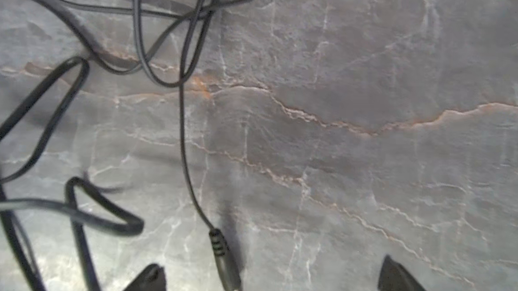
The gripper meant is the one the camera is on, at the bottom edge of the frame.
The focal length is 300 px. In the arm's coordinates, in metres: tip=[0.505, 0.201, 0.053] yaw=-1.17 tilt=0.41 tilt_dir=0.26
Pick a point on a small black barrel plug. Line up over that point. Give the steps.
Small black barrel plug: at (227, 269)
Where the gripper would land: (264, 226)
Offset right in the picture ≈ -0.016 m
Offset up in the picture ≈ -0.015 m
Picture right, in the arm's axes = (cos(yaw), sin(yaw)) = (cos(-1.17), sin(-1.17)) = (0.390, -0.921)
Picture up, in the arm's axes = (-sin(yaw), cos(yaw)) = (0.921, 0.390)
Move = offset right × picture right + offset up × picture up = -0.016 × (0.390, -0.921) + (-0.015) × (0.921, 0.390) = (-0.020, 0.009) m
Goal = tip + move = (0.505, 0.201) + (-0.020, 0.009) = (0.485, 0.210) m
Distance to move = √((-0.020)² + 0.009²) = 0.022 m
Lined up before moving (within 0.02 m)? 0.022 ≥ 0.02, so no
